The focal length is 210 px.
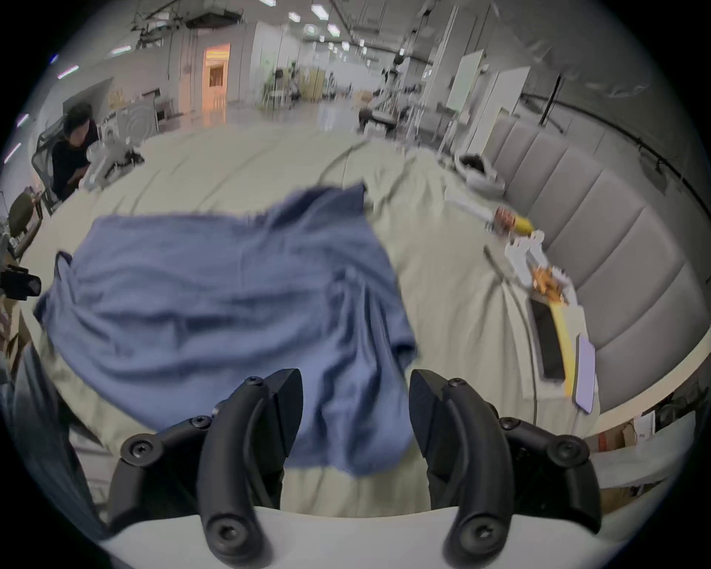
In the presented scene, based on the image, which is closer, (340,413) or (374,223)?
(340,413)

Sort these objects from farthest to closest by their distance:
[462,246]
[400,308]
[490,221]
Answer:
[490,221] > [462,246] > [400,308]

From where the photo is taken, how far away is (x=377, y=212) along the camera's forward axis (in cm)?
37.5

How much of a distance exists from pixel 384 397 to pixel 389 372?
2.6 centimetres

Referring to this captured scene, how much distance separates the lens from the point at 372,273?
274 millimetres

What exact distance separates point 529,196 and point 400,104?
3.855 meters

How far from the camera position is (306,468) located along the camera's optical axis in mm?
135

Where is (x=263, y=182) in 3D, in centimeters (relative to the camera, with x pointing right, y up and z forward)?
(-18.7, 20.8, 37.1)

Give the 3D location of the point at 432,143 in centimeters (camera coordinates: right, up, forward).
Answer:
(157.7, 289.7, 350.0)

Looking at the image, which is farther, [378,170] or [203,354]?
[378,170]

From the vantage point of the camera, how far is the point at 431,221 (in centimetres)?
40.1

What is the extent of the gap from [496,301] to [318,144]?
662 millimetres

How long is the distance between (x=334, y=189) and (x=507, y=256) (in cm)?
39.7

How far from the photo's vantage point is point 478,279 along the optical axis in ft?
1.062

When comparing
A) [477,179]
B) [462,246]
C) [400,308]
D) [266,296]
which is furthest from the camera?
[477,179]

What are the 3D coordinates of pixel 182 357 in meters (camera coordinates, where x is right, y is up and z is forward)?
(-0.176, -0.073, 0.158)

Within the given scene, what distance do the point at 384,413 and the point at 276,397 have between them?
138 millimetres

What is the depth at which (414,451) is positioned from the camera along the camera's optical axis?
160mm

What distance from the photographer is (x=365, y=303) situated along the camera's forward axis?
23.9 centimetres

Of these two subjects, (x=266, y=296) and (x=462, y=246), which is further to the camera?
(x=462, y=246)

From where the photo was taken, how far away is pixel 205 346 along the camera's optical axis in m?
0.174

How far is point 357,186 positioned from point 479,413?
1.287 ft
